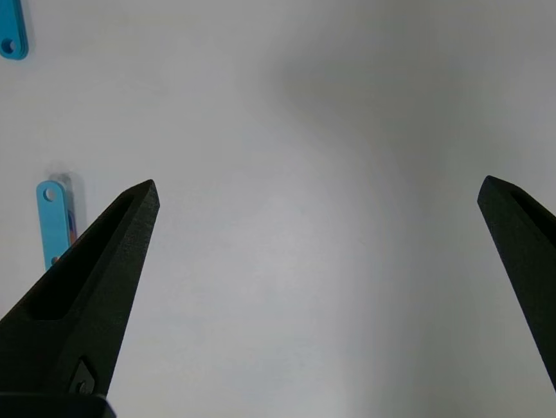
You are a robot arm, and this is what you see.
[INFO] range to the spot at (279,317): 11.9 inches
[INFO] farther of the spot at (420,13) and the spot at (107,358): the spot at (420,13)
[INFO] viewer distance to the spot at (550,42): 9.9 inches
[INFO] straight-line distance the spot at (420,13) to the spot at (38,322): 10.4 inches
